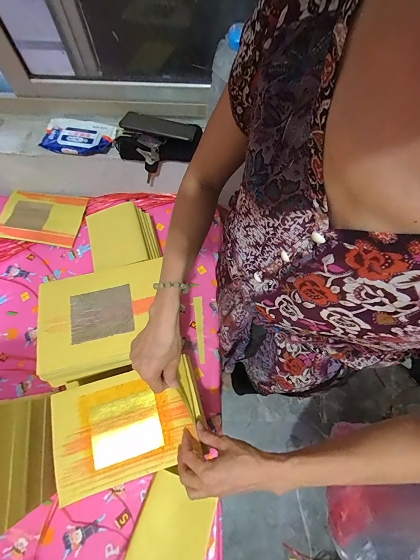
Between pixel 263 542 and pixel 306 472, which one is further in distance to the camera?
pixel 263 542

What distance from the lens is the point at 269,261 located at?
11.66 inches

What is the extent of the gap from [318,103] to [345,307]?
6.12 inches

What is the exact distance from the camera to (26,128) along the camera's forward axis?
0.666 meters

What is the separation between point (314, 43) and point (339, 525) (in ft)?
3.126

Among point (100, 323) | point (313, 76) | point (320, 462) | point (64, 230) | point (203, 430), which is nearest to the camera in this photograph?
point (313, 76)

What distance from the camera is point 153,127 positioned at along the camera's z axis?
625mm

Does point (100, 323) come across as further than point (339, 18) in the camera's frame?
Yes

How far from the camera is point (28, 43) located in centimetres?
67.2

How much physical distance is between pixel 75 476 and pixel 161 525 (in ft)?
0.531

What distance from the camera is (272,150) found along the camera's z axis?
0.762 ft

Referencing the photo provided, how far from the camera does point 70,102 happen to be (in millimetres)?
629

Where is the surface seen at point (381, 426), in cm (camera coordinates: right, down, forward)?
(21.4, 18.2, 32.5)

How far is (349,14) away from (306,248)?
0.157m

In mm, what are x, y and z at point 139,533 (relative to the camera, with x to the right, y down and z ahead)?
(-111, 401, 413)

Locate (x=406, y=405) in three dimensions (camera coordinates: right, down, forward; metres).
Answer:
(0.886, 0.566, 1.174)

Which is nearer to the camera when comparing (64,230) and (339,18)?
(339,18)

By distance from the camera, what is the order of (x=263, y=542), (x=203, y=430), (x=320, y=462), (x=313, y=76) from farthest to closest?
(x=263, y=542)
(x=203, y=430)
(x=320, y=462)
(x=313, y=76)

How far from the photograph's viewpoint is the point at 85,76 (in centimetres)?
58.4

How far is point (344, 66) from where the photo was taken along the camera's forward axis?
0.548ft

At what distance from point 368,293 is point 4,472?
1.675ft

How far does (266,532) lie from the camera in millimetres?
1039

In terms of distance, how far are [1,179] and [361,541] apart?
1316 millimetres
